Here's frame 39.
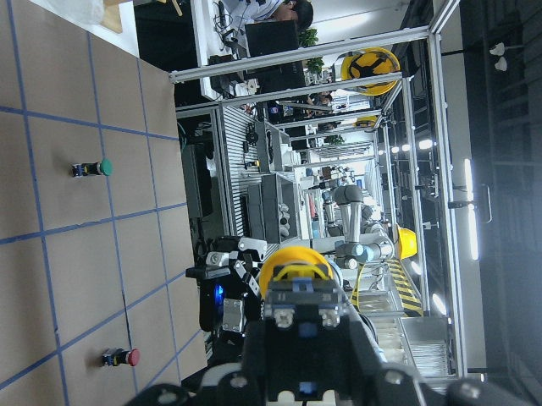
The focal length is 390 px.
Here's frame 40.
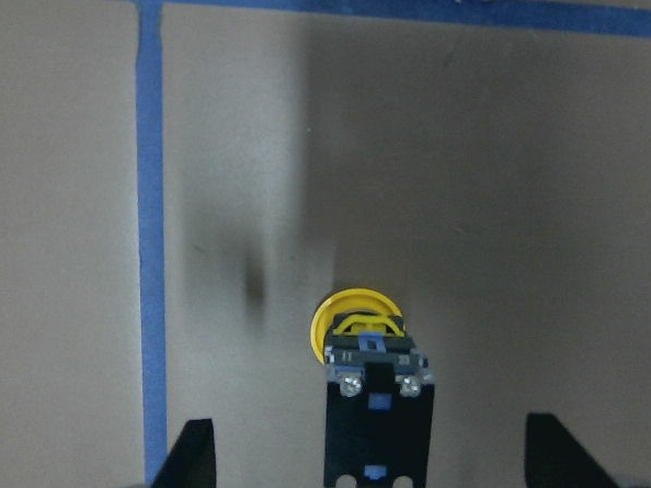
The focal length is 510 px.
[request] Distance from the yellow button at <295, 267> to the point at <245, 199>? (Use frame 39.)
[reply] 2.119 meters
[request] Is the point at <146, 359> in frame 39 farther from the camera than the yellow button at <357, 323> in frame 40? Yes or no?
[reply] yes
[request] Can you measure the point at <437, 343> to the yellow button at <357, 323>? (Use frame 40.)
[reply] 0.051 meters
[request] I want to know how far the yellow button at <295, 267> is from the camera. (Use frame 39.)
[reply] 0.172 meters
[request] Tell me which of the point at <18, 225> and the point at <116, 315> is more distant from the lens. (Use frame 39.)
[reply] the point at <116, 315>
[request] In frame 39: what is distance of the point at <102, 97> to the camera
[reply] 1.016 meters
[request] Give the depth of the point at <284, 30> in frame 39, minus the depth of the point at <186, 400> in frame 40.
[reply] 2.118 meters
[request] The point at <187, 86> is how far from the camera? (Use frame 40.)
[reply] 0.191 meters
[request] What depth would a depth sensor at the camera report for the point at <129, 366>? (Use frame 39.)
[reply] 1.020 meters
